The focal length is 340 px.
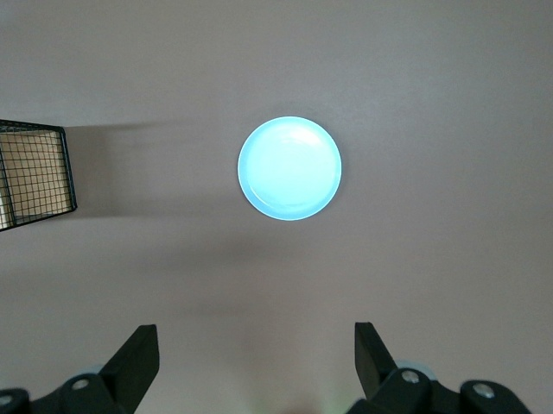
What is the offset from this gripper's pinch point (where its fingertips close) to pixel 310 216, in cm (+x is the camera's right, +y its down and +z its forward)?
(7.0, -4.5, 46.1)

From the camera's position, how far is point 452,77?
1.868 ft

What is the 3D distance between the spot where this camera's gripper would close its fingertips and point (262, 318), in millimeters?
532

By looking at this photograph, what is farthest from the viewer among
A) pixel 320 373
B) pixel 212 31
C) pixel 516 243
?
pixel 320 373

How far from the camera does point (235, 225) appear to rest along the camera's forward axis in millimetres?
638

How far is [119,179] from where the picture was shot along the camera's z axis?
63.3 centimetres

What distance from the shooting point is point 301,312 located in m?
0.663

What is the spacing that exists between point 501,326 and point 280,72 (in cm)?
64.1

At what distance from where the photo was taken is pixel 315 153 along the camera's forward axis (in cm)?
60.4

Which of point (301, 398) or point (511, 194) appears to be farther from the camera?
point (301, 398)

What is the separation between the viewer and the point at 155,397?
28.20 inches

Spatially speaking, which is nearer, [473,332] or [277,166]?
[277,166]

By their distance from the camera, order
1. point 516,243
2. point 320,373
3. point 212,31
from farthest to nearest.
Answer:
point 320,373 → point 516,243 → point 212,31

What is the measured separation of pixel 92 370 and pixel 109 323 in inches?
4.71

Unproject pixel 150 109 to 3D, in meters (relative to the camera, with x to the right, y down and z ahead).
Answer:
(-0.233, -0.181, 0.606)

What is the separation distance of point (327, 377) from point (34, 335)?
0.625 metres

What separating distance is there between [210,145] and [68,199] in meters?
0.289

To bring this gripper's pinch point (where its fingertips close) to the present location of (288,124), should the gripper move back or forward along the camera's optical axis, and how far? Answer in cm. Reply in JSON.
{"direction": "forward", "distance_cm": 43.2}

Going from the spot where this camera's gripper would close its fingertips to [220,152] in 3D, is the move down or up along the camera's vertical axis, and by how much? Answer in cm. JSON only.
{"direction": "up", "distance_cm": 16.3}

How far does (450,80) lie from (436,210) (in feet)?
0.751

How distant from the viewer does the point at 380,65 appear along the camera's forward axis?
22.53 inches

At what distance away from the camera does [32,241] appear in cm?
66.5

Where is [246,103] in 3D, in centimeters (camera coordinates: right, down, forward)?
(-5.7, -18.7, 59.6)

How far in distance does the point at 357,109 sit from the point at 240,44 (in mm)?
233

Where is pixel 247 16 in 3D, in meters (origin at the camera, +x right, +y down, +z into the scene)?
(-0.053, -0.329, 0.569)

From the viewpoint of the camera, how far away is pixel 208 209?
635 mm
